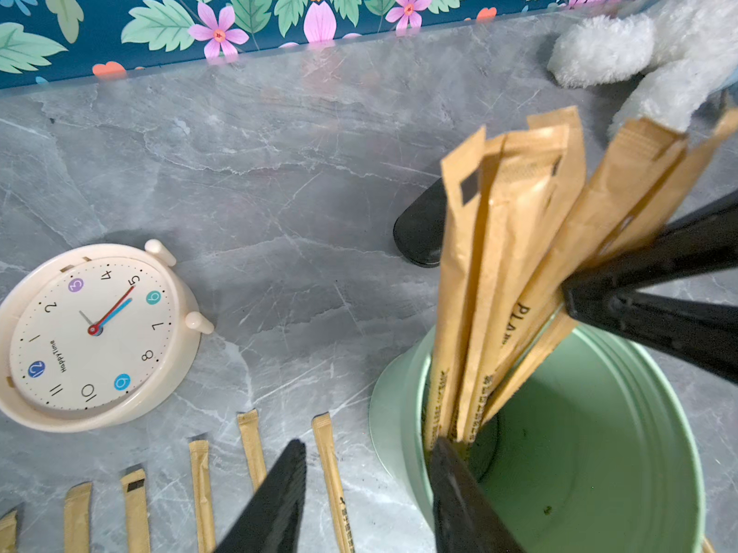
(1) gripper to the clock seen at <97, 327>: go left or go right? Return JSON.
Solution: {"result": "left"}
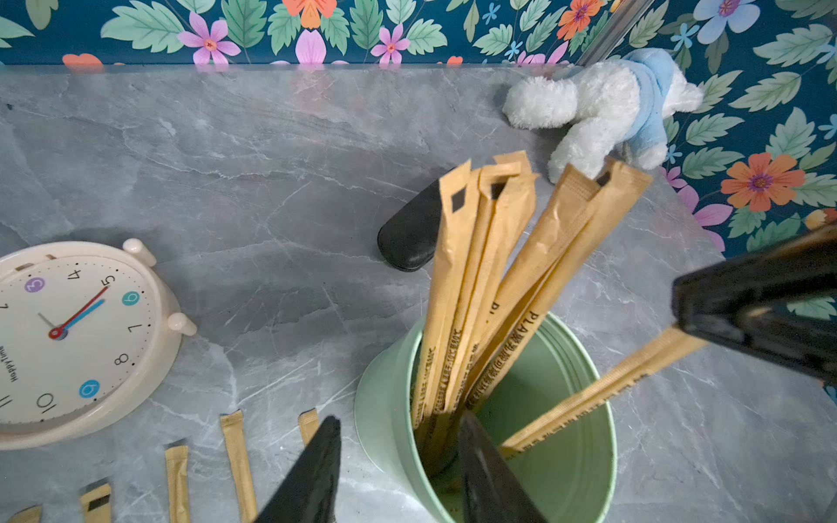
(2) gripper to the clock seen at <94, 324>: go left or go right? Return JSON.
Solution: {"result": "left"}
